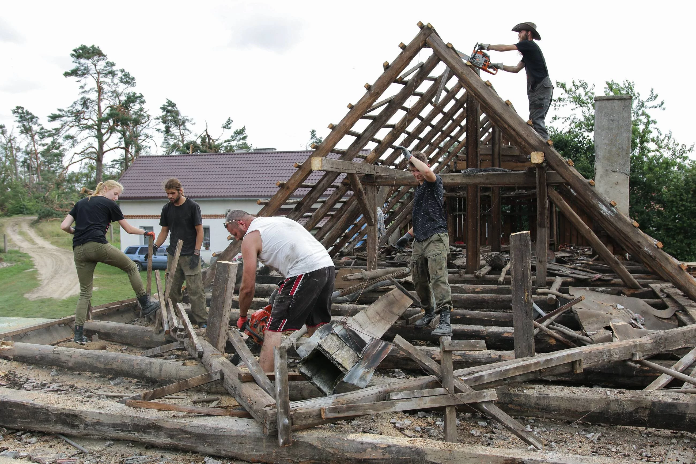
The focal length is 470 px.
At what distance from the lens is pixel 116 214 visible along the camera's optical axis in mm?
5203

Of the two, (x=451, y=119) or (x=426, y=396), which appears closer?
(x=426, y=396)

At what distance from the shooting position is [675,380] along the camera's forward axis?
3707 millimetres

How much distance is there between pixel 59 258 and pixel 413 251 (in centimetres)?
2091

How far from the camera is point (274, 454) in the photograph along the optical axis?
9.26 feet

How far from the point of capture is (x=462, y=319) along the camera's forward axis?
509cm

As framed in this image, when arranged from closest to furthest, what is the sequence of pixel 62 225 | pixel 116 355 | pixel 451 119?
pixel 116 355, pixel 62 225, pixel 451 119

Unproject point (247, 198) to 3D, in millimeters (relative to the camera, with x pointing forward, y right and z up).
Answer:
(18516, -4000, 1332)

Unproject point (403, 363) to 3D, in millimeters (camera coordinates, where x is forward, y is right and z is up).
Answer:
(4094, 489, -1156)

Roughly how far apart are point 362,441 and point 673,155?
663 inches

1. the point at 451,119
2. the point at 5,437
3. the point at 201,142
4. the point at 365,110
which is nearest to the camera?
the point at 5,437

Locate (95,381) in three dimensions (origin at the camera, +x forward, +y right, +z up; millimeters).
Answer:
(4418, -2396, -1421)

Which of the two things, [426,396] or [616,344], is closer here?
[426,396]

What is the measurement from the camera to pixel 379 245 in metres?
8.57

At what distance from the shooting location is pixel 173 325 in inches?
186

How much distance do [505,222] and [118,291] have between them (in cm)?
1072

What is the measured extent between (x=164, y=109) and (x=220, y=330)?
30.9 meters

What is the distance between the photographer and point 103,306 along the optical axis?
6.17 m

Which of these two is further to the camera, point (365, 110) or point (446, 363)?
point (365, 110)

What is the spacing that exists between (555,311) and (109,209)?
4.75m

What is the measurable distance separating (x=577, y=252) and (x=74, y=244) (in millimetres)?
8879

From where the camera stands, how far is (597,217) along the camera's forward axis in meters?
5.28

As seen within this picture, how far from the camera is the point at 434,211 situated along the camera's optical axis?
4.45 metres
